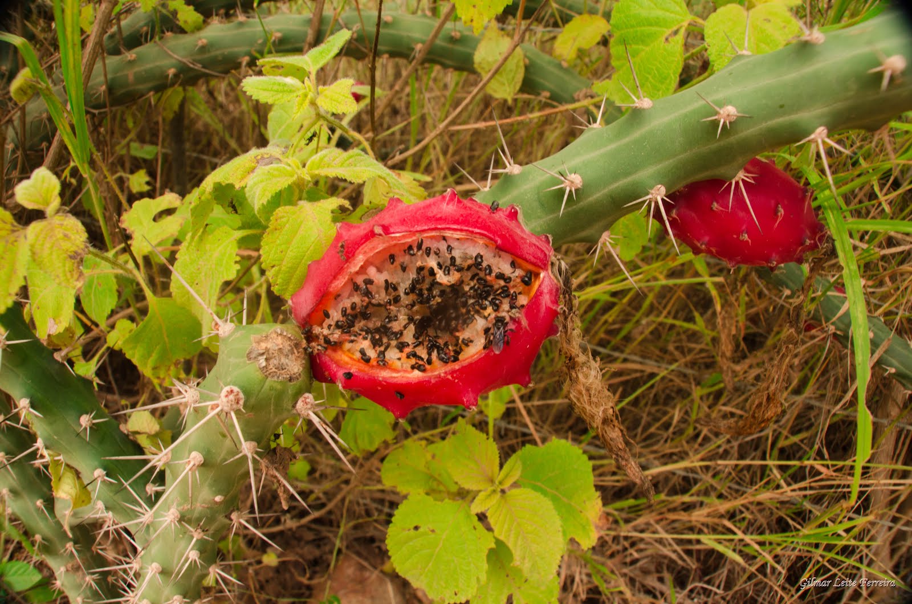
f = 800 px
nearer the camera? the green cactus stem @ 285,39 or the green leaf @ 55,270
The green leaf
How far do you reckon the green leaf @ 55,270 is from the open red fruit @ 428,303? (Unit: centimetres)
9.3cm
Estimate the distance between the camera and the spot at 761,208. (Unit: centimetres)
22.1cm
